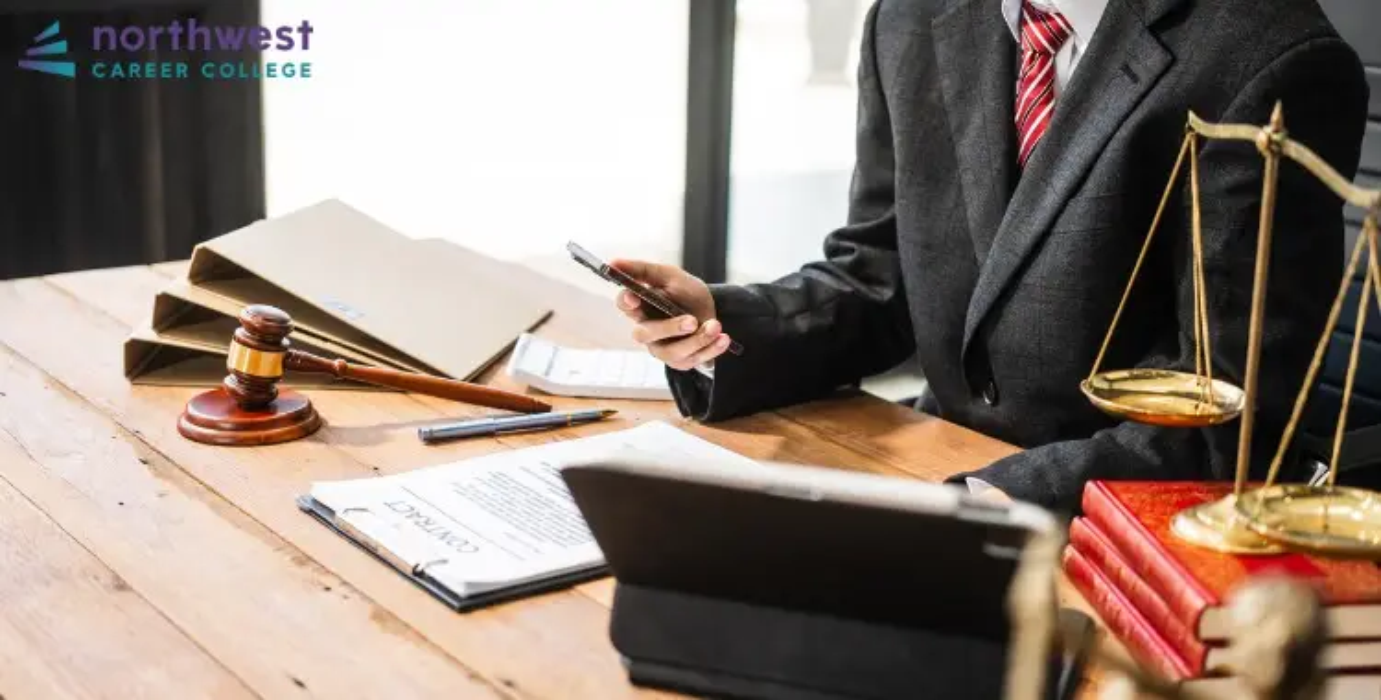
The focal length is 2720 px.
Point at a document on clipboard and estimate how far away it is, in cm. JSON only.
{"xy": [490, 514], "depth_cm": 166.0}
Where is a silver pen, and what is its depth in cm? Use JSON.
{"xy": [509, 424], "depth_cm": 184.1}
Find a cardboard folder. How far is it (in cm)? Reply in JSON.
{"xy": [371, 290], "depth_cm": 202.8}
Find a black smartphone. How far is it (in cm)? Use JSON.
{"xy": [638, 290], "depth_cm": 185.8}
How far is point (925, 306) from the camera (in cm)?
201.0
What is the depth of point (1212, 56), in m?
1.783
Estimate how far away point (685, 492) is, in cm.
139.4
